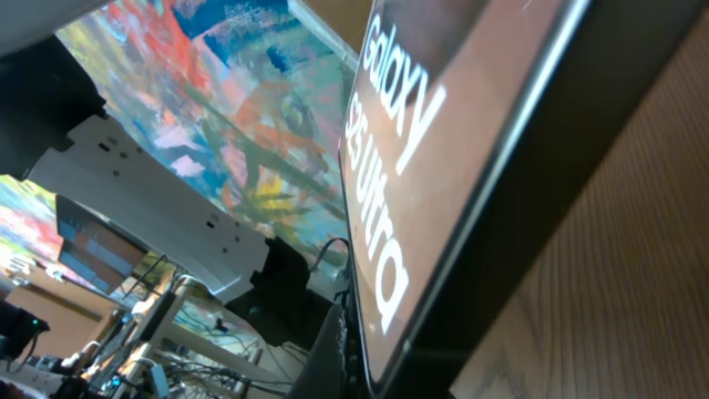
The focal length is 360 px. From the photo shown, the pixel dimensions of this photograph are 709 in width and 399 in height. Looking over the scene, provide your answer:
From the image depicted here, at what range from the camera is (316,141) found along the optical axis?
1022mm

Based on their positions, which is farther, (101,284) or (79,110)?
(101,284)

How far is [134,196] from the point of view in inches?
11.62

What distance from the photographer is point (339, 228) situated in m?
1.316

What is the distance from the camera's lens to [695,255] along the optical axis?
0.766ft

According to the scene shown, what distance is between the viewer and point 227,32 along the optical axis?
835mm

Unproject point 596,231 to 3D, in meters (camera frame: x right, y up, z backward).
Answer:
(0.203, -0.028, -0.294)

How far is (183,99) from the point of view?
1.045 meters

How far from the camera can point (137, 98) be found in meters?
1.091

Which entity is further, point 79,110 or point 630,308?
point 79,110

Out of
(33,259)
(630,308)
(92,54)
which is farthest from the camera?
(33,259)

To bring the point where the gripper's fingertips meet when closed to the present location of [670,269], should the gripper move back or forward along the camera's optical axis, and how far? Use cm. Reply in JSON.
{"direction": "forward", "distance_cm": 14.4}

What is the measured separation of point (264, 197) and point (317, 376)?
1.285 m

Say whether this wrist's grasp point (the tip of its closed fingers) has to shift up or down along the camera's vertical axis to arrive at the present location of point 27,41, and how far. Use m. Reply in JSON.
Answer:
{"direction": "up", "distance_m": 0.144}

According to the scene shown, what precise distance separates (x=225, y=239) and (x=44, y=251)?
338.6 centimetres

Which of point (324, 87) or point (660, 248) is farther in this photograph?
point (324, 87)

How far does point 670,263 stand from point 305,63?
77.2 cm

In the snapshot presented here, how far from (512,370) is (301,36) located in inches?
29.53

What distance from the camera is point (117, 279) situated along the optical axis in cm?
197.3

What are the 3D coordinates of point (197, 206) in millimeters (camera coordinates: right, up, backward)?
(-143, -8, -333)

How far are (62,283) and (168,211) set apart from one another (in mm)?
4033

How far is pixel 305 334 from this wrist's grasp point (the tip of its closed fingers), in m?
0.321

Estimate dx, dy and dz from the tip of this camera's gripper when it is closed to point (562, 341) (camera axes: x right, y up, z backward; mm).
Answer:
(156, -72, -169)

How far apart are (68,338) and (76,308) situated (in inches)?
10.92

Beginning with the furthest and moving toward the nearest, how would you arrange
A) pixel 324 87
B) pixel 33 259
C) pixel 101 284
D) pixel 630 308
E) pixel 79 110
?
1. pixel 33 259
2. pixel 101 284
3. pixel 324 87
4. pixel 79 110
5. pixel 630 308

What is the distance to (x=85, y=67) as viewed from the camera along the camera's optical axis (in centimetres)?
105.5

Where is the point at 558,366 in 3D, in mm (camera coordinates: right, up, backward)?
(149, -121, -255)
